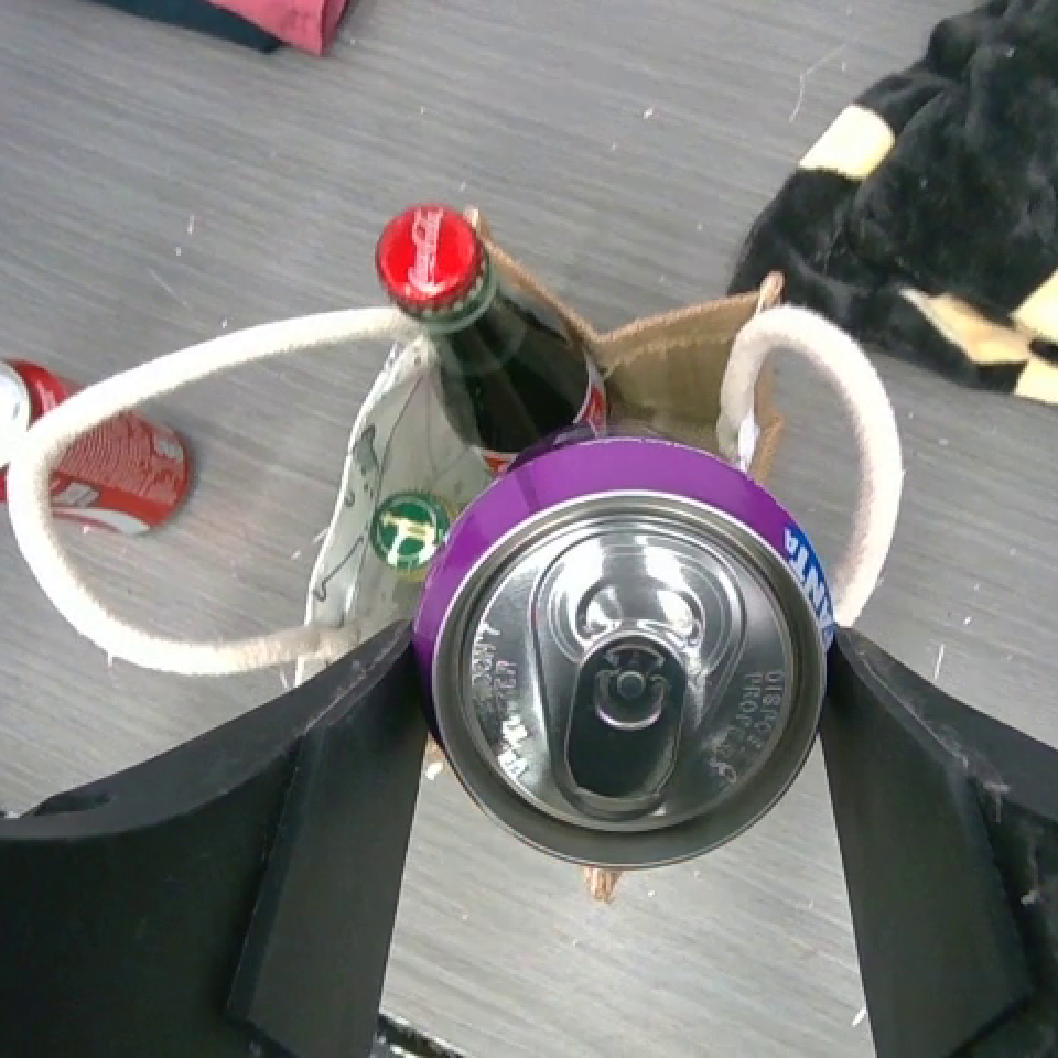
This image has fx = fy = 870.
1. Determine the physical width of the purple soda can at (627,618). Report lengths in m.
About 0.06 m across.
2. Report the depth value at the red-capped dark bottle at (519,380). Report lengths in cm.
27 cm.
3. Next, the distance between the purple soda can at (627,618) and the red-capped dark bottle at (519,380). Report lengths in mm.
Estimated: 171 mm.
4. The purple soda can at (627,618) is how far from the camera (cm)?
Estimated at 12 cm.
